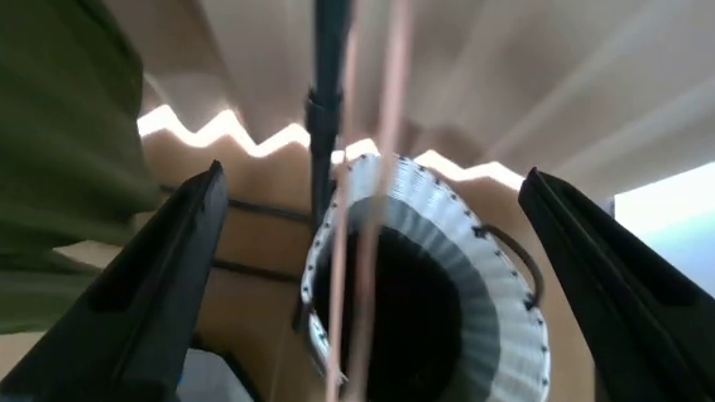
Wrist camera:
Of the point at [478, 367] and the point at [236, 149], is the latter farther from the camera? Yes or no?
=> yes
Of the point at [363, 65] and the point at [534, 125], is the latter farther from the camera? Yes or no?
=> yes
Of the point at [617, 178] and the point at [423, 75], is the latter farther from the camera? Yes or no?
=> no
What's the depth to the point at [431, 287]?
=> around 0.948 m
